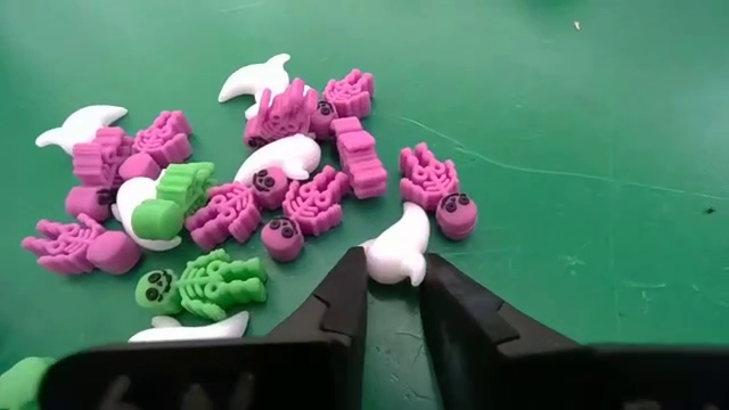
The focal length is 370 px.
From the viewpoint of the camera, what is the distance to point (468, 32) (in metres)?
0.17

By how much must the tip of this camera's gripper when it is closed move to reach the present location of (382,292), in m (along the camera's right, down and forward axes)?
(-0.007, 0.007, -0.001)

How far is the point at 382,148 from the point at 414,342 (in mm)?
69

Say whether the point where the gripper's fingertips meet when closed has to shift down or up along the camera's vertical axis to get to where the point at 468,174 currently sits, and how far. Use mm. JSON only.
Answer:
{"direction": "up", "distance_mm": 29}

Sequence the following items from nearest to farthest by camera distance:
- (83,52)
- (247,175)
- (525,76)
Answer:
(247,175), (525,76), (83,52)

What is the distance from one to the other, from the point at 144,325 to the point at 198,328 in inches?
0.78

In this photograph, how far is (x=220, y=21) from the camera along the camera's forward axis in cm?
19.2

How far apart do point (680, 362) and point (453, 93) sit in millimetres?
130

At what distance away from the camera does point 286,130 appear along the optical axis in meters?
0.14

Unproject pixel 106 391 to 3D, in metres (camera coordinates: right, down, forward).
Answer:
(-0.027, 0.019, 0.037)

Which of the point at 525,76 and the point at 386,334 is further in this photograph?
the point at 525,76

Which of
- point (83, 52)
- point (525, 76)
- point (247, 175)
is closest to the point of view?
point (247, 175)

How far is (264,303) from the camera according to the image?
0.11m

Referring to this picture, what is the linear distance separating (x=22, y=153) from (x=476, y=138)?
7.08 inches

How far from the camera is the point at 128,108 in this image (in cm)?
15.7

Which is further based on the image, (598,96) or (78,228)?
(598,96)

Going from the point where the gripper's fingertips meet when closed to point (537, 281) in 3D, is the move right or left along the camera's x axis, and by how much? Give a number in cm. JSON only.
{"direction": "right", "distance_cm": 3.7}

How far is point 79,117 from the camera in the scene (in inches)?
5.74

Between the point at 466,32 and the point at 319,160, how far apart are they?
100 millimetres

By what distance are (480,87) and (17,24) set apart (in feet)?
0.82

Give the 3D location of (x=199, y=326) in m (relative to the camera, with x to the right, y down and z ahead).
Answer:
(-0.048, 0.035, 0.105)

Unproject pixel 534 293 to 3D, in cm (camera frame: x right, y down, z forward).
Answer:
(4.7, 2.5, 10.3)

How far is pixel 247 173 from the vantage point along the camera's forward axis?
0.411 feet

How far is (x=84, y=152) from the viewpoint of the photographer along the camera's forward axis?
0.13 meters

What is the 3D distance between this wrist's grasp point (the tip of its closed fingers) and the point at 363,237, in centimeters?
1.7

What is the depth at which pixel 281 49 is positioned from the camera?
6.87 inches

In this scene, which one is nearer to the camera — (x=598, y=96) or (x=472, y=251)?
(x=472, y=251)
